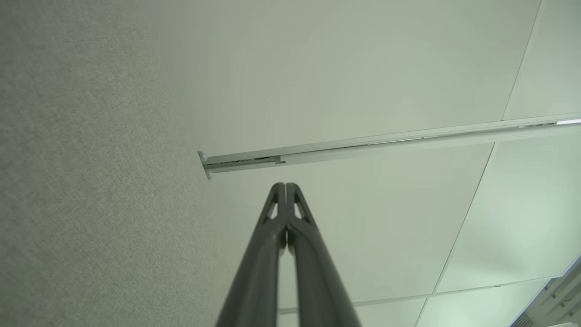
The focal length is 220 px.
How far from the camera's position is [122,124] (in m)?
0.205

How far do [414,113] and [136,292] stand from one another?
0.812 metres

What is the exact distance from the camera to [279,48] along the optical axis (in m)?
0.600

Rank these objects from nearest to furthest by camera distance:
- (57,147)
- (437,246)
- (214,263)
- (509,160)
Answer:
(57,147) → (214,263) → (509,160) → (437,246)

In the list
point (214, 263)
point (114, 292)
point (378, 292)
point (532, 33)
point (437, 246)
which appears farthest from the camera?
point (378, 292)

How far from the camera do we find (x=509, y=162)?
0.870m

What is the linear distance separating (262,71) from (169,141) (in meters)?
0.421

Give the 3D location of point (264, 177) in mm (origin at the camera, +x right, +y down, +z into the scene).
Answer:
(-100, 20, 806)

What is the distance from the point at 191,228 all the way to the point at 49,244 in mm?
185

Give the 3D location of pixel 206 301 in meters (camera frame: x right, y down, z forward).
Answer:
(-0.125, 0.189, 0.318)

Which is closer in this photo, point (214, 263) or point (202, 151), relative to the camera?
point (214, 263)

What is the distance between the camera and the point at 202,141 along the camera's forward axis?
72.3 cm

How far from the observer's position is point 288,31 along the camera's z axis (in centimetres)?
58.0

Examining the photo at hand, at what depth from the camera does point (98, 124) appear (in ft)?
0.584

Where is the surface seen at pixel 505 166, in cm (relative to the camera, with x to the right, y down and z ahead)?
(87.2, -2.2, 87.7)

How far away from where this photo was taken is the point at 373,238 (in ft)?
3.316

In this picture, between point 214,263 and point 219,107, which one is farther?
point 219,107

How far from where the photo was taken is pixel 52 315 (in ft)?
0.401

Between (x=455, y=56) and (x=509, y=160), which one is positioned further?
(x=509, y=160)

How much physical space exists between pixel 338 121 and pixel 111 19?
0.606m

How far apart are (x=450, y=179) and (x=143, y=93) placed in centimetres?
102.3

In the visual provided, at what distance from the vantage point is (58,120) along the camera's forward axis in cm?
14.4

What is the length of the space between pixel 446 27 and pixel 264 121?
574 millimetres
